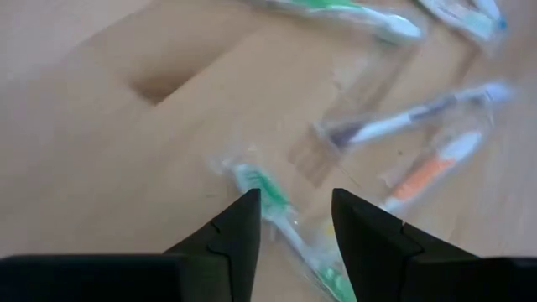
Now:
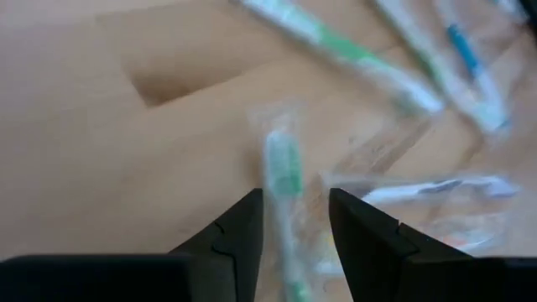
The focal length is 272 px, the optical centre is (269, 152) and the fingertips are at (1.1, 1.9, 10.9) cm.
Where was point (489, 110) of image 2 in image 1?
[479, 17]
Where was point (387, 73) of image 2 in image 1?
[361, 11]
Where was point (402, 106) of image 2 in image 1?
[383, 39]
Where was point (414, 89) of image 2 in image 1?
[392, 19]
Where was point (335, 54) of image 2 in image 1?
[304, 8]
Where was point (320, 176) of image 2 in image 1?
[312, 126]
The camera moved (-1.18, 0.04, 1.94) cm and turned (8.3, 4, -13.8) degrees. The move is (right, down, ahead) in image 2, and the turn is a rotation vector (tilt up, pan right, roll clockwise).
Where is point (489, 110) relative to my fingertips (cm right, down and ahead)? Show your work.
Match in image 1: (479, 17)
Lens distortion: small
With the camera's turn undone = (479, 17) rotated by (-8.3, -4, 13.8) degrees = (461, 114)
Shift in x = 461 - 489 = -28 px
Pixels from centre = 461 - 269 = 192 px
Depth = (focal length · move right - pixels from centre · move ahead) / shift = (272 · (-1.18) - 192 · 1.94) / (-28) = (-320.96 - 372.48) / (-28) = -693.44 / (-28) = 24.8 cm
Right of the camera ≈ 20.3 cm
Down from the camera ≈ -3.9 cm
From the fingertips = (right, down, depth) - fingertips = (20.3, -3.9, 24.8) - (1.1, 1.9, 10.9) = (19.2, -5.8, 13.9) cm
If I closed now, would that point be between the fingertips? no
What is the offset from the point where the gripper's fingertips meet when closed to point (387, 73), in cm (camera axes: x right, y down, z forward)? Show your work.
Match in image 1: (361, 11)
Lens distortion: small
With the camera's turn undone = (361, 11) rotated by (-8.3, -4, 13.8) degrees = (360, 81)
Shift in x = 360 - 387 = -27 px
Pixels from centre = 360 - 269 = 91 px
Depth = (focal length · move right - pixels from centre · move ahead) / shift = (272 · (-1.18) - 91 · 1.94) / (-27) = (-320.96 - 176.54) / (-27) = -497.5 / (-27) = 18.4 cm
Right of the camera = (x - centre x) · depth / focal length = (387 - 269) · 18.4 / 272 = 8.0 cm
Down from the camera = (y - centre y) · depth / focal length = (73 - 152) · 18.4 / 272 = -5.3 cm
From the fingertips = (right, down, depth) - fingertips = (8.0, -5.3, 18.4) - (1.1, 1.9, 10.9) = (6.9, -7.2, 7.5) cm
If I closed now, would that point be between the fingertips? no
